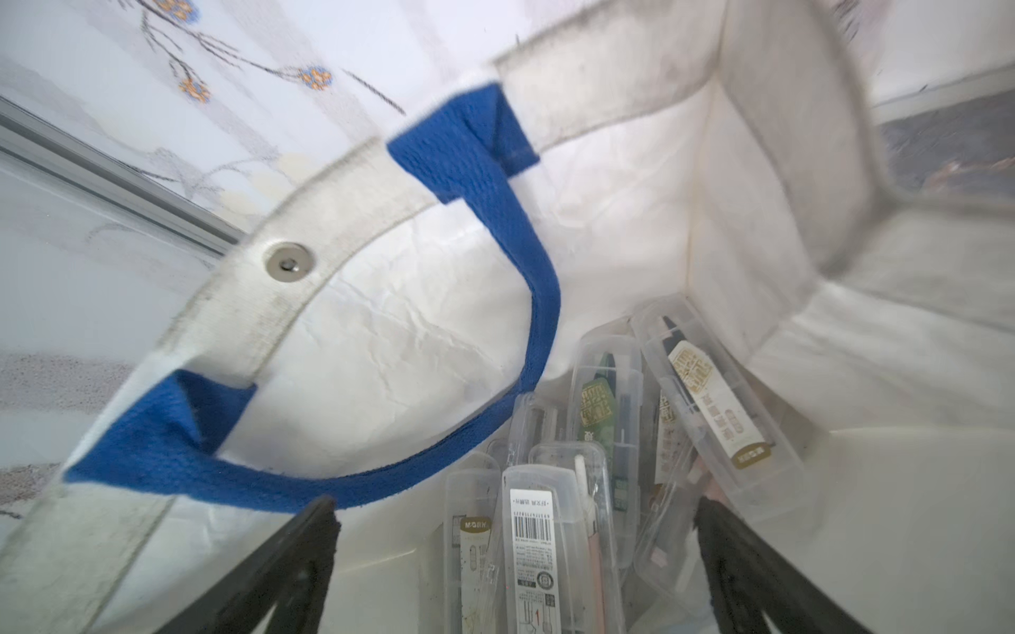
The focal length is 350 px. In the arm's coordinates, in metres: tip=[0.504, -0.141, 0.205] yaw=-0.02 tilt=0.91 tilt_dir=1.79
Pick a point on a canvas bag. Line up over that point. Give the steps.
Canvas bag: pixel (263, 307)
Spot straight below the gripper: (576, 496)
Gap right in the picture ≈ -0.094 m
Gap up in the picture ≈ 0.063 m
Picture right, in the arm's axes = (cos(yaw), sin(yaw)) = (cos(-0.02), sin(-0.02)) = (1.000, -0.020)
Picture up, in the arm's axes = (-sin(yaw), cos(yaw)) = (0.020, 1.000)
Move = gap right × picture right + gap up × picture up = -0.094 × (1.000, -0.020) + 0.063 × (0.020, 1.000) = (-0.093, 0.065) m
New position = tip + move = (0.504, -0.141) + (-0.093, 0.065) = (0.411, -0.076) m
Length of the move = √((-0.093)² + 0.065²) = 0.113 m
Lined up before moving (within 0.02 m)? 0.113 ≥ 0.02, so no
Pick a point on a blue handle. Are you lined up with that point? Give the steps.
Blue handle: pixel (540, 307)
Spot straight below the gripper: (576, 496)
Gap right in the picture ≈ -0.008 m
Gap up in the picture ≈ 0.088 m
Picture right, in the arm's axes = (cos(yaw), sin(yaw)) = (cos(-0.02), sin(-0.02)) = (1.000, -0.020)
Picture up, in the arm's axes = (-sin(yaw), cos(yaw)) = (0.020, 1.000)
Move = gap right × picture right + gap up × picture up = -0.008 × (1.000, -0.020) + 0.088 × (0.020, 1.000) = (-0.006, 0.088) m
New position = tip + move = (0.504, -0.141) + (-0.006, 0.088) = (0.498, -0.053) m
Length of the move = √((-0.006)² + 0.088²) = 0.088 m
Lined up (within 0.02 m)? 0.088 ≥ 0.02, so no
